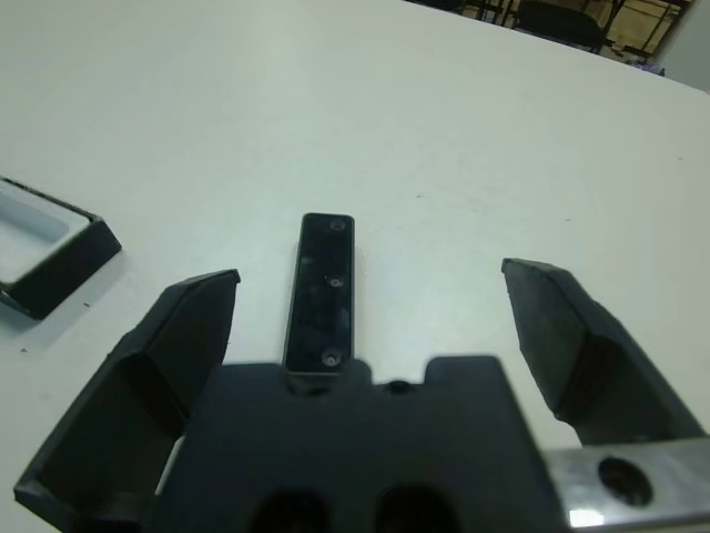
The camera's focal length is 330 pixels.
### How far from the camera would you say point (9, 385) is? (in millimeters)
Close to 124 millimeters.

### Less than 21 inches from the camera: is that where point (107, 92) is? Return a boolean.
true

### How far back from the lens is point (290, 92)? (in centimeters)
Around 28.2 centimeters.

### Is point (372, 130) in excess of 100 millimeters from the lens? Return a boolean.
true

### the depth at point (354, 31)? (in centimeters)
It's about 37.7 centimeters away.

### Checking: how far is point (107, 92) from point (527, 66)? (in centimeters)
Straight line: 41.7 centimeters.

